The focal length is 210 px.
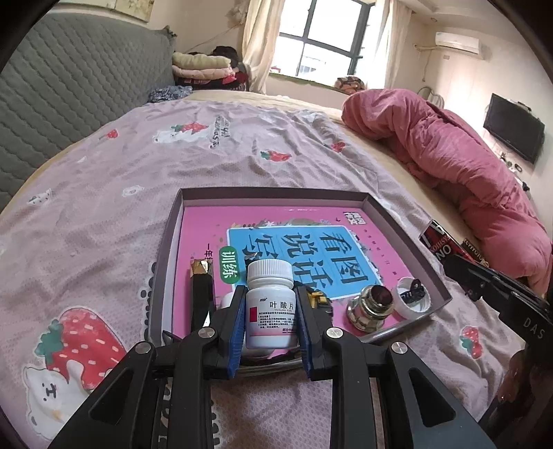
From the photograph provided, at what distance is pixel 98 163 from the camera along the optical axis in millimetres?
317

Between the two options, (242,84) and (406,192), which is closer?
(406,192)

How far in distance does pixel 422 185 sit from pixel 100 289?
862 mm

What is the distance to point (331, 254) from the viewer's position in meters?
0.254

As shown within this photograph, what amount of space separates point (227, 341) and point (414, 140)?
0.878 m

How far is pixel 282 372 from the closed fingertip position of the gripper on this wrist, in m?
0.078

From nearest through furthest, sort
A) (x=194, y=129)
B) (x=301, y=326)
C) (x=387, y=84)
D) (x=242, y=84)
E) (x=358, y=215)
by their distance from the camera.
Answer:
(x=301, y=326) → (x=358, y=215) → (x=194, y=129) → (x=242, y=84) → (x=387, y=84)

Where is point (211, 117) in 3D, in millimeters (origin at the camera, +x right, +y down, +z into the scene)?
(-204, -397, 608)

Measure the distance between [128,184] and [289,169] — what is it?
30.8 cm

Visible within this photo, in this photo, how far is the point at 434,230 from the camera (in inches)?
5.50

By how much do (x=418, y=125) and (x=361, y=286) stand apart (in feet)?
2.536

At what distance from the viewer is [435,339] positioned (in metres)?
0.176

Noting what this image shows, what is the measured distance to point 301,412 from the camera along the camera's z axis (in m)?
0.126

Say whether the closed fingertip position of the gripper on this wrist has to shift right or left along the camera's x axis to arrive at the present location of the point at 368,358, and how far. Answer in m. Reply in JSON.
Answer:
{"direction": "right", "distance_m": 0.037}

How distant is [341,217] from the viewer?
0.319 m

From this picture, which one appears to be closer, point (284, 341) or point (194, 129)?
point (284, 341)

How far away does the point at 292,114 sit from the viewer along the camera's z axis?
31.72 inches

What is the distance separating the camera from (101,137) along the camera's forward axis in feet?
1.328

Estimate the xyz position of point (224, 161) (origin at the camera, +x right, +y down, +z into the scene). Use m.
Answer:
(-0.095, -0.149, 0.395)

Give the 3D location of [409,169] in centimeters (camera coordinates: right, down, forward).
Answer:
(53.2, -26.3, 68.1)

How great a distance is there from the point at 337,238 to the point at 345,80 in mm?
3051

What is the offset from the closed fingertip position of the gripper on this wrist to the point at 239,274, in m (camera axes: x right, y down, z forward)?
(-0.034, 0.004, 0.081)

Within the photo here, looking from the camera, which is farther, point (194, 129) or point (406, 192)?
point (194, 129)

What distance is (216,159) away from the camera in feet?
1.296

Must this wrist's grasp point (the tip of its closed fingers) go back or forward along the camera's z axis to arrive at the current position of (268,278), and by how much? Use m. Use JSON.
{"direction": "back", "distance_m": 0.024}

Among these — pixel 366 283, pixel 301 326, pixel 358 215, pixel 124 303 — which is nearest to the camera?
pixel 301 326

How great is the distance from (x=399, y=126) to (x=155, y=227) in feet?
2.908
